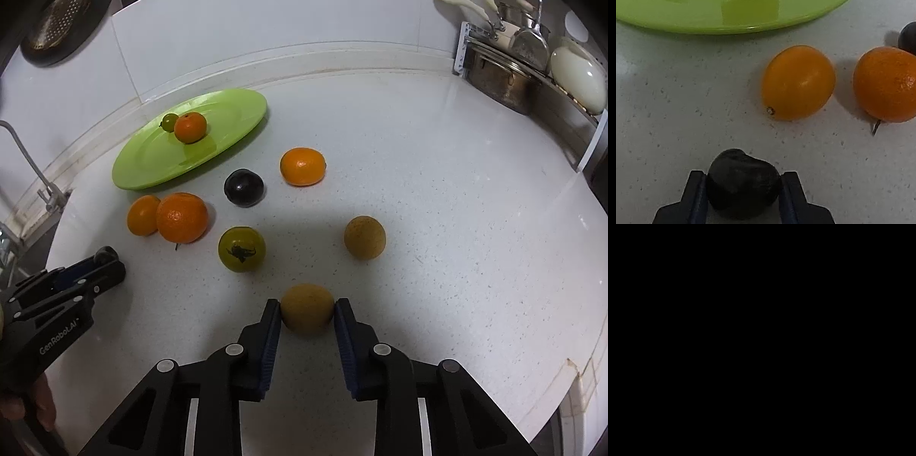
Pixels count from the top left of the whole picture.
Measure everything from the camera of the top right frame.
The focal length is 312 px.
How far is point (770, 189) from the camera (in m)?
0.108
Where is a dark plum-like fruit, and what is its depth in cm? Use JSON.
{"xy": [742, 183], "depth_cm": 10.5}
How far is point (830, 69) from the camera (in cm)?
13.8
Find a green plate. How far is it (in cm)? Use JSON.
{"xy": [721, 0], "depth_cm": 18.7}
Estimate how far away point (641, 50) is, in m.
0.171
